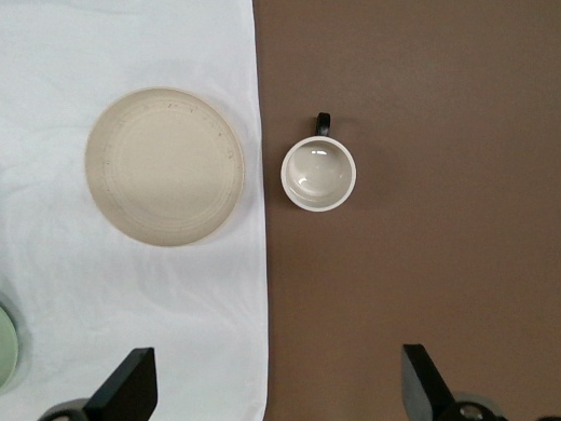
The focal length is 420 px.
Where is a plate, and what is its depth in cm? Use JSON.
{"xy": [164, 155], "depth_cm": 60.6}
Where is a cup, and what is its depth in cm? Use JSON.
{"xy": [317, 172], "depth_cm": 61.4}
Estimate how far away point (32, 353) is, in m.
0.659
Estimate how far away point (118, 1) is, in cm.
57.6
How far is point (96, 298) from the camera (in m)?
0.643
